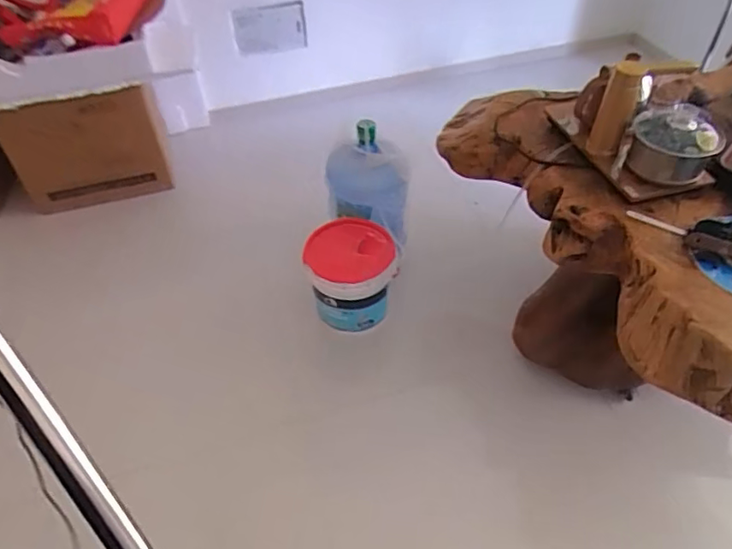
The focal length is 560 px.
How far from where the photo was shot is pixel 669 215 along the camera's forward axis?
3.921ft

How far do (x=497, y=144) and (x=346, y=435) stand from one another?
1.092 meters

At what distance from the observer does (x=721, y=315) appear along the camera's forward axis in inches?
39.62

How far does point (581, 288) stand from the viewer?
141.4 cm

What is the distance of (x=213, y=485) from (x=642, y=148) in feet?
5.583

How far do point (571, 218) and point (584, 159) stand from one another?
0.168 meters

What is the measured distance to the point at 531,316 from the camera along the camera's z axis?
1.548 m

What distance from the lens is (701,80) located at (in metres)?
1.575

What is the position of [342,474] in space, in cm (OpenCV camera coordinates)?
(-8.0, 67.3, 189.2)

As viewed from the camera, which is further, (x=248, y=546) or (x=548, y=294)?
(x=248, y=546)

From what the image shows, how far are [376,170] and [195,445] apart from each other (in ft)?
4.019

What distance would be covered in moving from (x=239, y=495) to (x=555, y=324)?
1219 mm

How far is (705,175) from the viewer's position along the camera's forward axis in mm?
1165

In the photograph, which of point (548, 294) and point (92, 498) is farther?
point (548, 294)

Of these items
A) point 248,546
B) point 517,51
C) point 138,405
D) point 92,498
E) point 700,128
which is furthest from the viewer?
point 517,51

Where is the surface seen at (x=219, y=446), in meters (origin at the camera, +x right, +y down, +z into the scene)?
(-0.540, 0.634, 2.056)

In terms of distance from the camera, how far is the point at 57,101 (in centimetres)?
181.2

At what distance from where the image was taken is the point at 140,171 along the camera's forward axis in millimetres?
2118

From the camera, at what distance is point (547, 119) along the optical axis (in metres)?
1.373

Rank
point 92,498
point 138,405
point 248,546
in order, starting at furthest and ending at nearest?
point 138,405 > point 248,546 > point 92,498

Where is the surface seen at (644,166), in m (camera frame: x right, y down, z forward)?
(0.589, -0.229, 1.203)

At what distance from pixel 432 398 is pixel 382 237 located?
549mm
